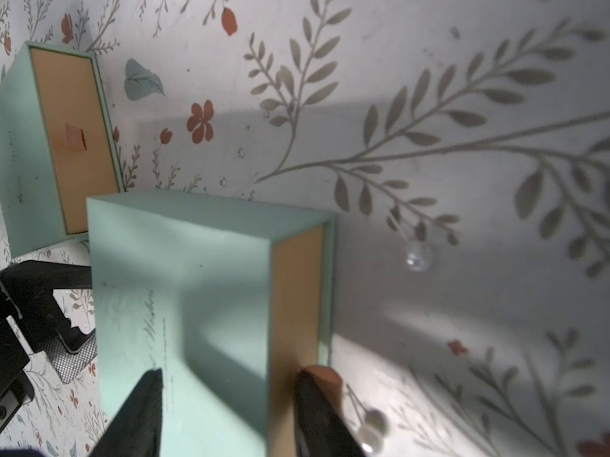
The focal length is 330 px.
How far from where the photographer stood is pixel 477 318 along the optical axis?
0.314ft

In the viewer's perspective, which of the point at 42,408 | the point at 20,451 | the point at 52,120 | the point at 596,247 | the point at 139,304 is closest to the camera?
the point at 20,451

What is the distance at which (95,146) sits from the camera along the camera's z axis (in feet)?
0.486

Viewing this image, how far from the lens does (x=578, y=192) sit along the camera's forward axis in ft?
0.271

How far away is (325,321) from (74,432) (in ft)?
0.897

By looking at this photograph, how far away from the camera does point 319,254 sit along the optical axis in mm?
103

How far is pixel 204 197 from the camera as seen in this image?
0.126m

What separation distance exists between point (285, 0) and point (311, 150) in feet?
0.149

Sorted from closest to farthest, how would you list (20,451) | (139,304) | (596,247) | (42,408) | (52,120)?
(20,451) < (596,247) < (139,304) < (52,120) < (42,408)

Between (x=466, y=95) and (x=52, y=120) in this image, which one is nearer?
(x=466, y=95)

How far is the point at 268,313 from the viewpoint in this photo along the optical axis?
0.082 m

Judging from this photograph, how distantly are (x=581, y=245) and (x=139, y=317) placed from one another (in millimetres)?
121

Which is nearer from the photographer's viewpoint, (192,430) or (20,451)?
(20,451)

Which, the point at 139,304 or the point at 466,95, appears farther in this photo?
the point at 139,304

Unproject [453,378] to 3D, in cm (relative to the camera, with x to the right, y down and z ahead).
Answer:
(3.7, 3.7, 10.1)

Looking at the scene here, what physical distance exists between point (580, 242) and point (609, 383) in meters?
0.028

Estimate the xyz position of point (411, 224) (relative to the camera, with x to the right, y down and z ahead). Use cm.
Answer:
(2.7, -0.2, 9.8)

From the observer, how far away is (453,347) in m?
0.100

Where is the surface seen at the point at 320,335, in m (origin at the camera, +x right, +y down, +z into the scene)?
(0.004, 0.032, 0.112)

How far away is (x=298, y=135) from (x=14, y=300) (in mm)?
160

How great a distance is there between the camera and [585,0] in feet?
0.248

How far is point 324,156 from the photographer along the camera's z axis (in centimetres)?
10.5

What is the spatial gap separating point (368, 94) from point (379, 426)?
9.4cm
